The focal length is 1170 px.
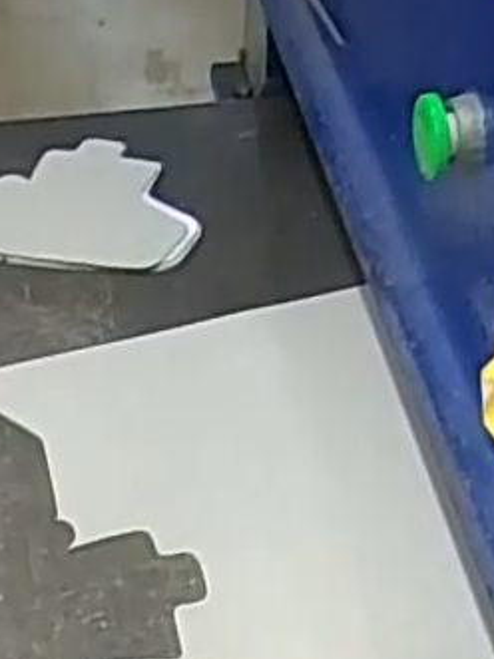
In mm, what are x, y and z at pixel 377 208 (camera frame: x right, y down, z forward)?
(79, -72, 711)

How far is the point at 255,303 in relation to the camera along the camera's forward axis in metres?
0.870

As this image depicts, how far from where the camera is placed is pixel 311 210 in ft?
3.173

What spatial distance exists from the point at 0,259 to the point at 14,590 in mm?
321

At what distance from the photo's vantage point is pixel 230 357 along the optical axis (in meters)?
0.824

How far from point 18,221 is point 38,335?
0.139 m

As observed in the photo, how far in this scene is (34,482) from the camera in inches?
29.29

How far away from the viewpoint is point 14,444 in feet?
2.524

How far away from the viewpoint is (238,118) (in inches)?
42.75

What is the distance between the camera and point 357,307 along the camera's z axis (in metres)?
0.850

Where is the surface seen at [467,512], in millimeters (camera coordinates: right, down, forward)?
(107, 88, 554)

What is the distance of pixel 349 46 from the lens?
2.633 ft

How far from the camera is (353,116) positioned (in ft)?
2.560

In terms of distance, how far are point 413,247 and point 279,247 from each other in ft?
0.850

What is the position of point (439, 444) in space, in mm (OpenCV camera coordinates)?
(99, 59, 592)

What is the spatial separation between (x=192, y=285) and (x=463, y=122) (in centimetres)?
36.7
